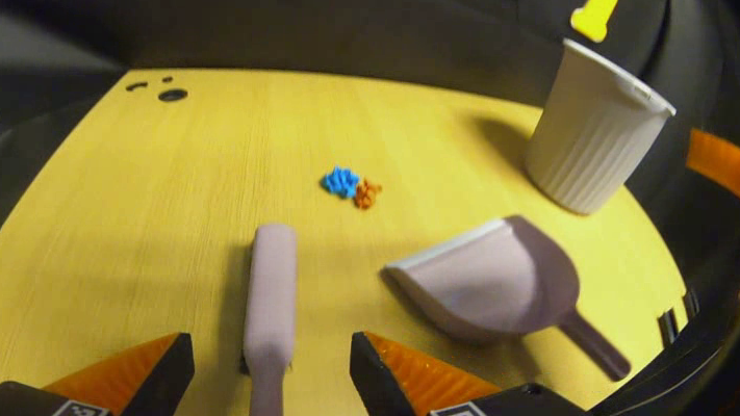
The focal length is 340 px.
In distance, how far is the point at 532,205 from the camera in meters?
0.476

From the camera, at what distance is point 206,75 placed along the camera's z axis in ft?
1.778

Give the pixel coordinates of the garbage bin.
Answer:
[596,131]

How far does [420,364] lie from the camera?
0.411 ft

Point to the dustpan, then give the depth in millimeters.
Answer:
(487, 281), 342 millimeters

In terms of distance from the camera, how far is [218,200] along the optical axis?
0.332 meters

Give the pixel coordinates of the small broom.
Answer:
(269, 329)

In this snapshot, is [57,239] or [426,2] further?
[426,2]

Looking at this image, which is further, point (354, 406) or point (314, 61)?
point (314, 61)

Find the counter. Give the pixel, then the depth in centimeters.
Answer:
(143, 225), 27.9 centimeters

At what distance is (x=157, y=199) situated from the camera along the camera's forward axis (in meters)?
0.308

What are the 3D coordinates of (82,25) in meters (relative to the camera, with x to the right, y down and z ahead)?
(-0.480, -0.381, 0.338)

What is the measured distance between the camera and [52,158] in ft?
0.961

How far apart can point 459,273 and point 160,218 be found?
319mm

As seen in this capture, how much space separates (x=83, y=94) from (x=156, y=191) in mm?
424

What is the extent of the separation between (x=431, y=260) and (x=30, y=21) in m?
0.784

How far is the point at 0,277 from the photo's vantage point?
6.57 inches

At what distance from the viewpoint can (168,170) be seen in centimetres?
34.2

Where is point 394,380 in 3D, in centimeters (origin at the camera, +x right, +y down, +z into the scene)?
(1.5, 7.4, 11.3)

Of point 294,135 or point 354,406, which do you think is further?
point 294,135

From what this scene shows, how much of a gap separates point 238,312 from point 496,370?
0.254 meters

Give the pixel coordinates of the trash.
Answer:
(352, 185)
